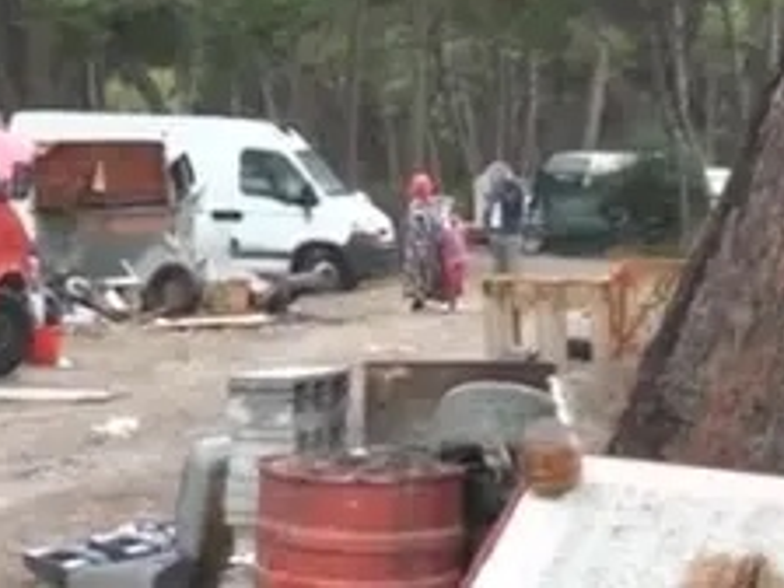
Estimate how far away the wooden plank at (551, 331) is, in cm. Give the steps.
Edges: (551, 299), (551, 362)
Physical size ≈ 31.0 cm
Apparent size = 362 - 299 = 63 px
Focal length ≈ 2440 px
Distance = focal length * physical size / apparent size = 2440 * 31.0 / 63 = 1200.6 cm
